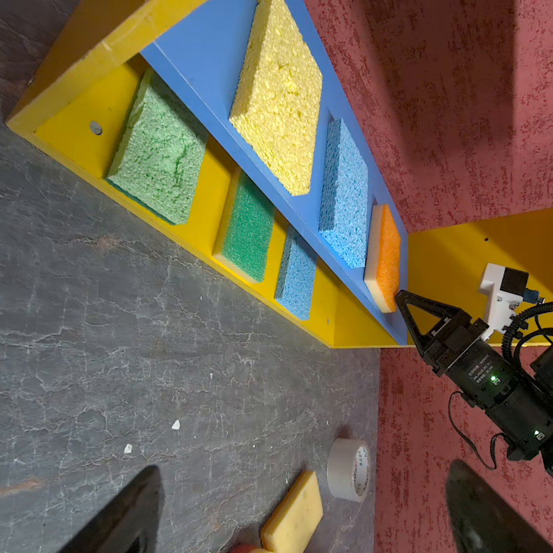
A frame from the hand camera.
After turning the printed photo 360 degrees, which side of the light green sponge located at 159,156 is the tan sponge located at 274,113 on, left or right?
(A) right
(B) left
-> A
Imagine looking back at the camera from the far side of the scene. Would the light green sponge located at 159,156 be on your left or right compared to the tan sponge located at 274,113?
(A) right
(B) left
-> A
